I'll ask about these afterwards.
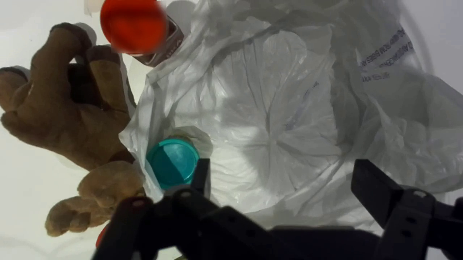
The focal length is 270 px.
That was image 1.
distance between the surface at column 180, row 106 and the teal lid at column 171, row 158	63 millimetres
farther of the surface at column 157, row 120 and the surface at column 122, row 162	the surface at column 157, row 120
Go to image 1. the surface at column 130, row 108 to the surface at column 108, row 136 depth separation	61 millimetres
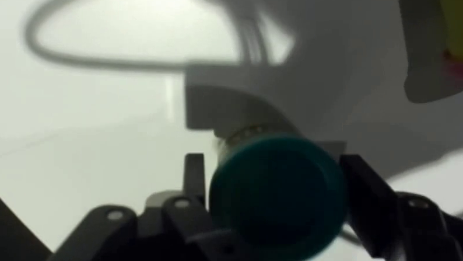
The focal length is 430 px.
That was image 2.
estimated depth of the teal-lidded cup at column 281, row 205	170 millimetres
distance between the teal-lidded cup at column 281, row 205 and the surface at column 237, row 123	60 millimetres
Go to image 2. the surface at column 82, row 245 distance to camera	101 millimetres
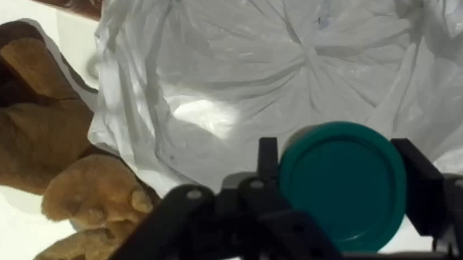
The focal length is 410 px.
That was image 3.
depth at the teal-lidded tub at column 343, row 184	136 millimetres
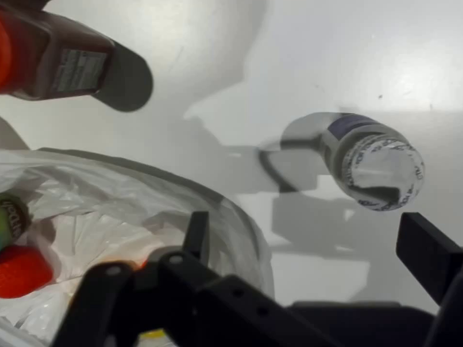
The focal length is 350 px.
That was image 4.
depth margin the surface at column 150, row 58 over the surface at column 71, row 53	55 millimetres
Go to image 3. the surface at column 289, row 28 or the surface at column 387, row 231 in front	the surface at column 387, row 231
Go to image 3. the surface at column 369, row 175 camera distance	137 millimetres
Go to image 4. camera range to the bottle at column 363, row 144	187 millimetres
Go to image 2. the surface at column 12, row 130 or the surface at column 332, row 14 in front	the surface at column 332, row 14
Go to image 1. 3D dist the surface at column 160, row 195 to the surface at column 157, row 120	87 millimetres
